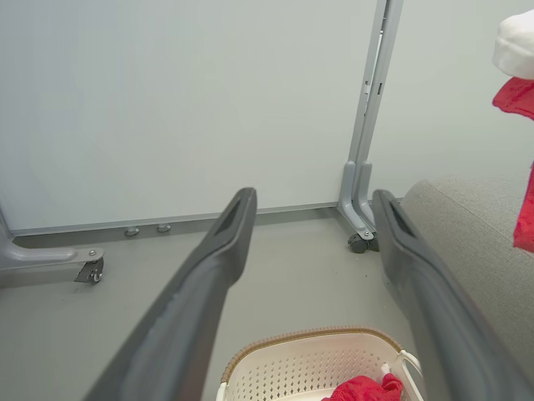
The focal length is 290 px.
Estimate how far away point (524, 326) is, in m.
0.425
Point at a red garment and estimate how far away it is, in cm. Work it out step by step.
Location: (354, 389)
Opposite edges: (335, 389), (402, 389)
Apparent size = 402 − 335 = 67 px
Real size ≈ 11.1 cm
Depth = focal length × real size / apparent size = 290 × 11.1 / 67 = 48.0 cm
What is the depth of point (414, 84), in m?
0.925
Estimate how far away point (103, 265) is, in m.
0.709
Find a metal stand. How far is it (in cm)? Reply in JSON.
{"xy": [354, 207], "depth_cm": 104.5}
